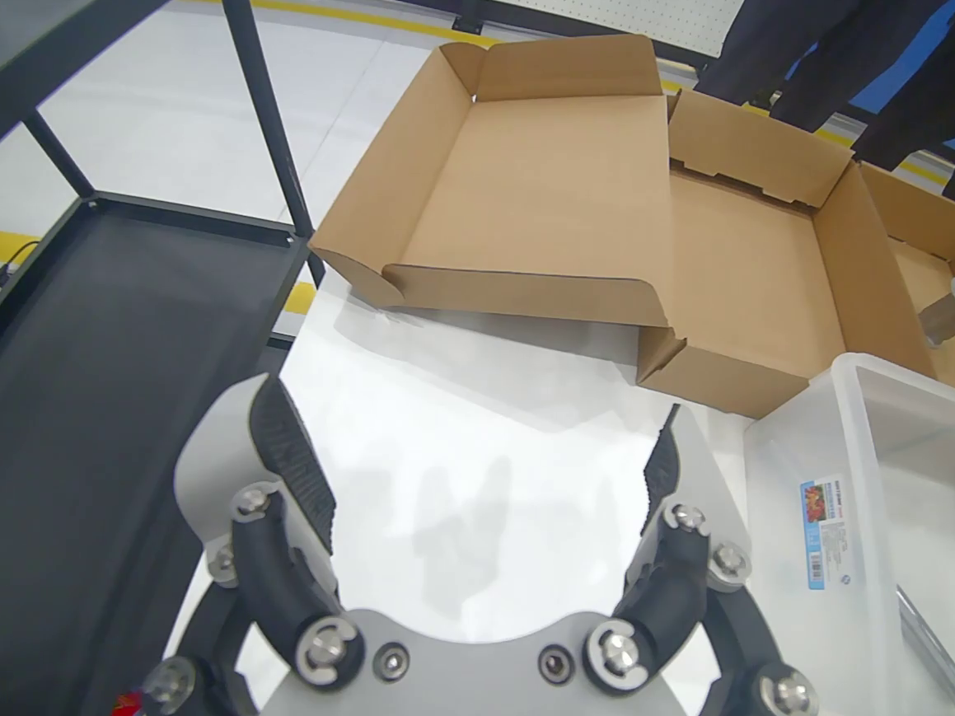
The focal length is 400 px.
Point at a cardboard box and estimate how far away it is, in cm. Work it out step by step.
Pixel: (511, 186)
Opposite edges: (361, 161), (668, 182)
Span in the image = √((668 - 361)² + (182 - 161)²) = 308 px
Real span ≈ 24.5 cm
Depth = focal length × real span / span in the image = 400 × 24.5 / 308 = 31.8 cm
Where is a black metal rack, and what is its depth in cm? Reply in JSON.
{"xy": [67, 409], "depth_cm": 42.9}
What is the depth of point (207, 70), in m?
1.394
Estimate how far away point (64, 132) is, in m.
1.220
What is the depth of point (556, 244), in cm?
30.2
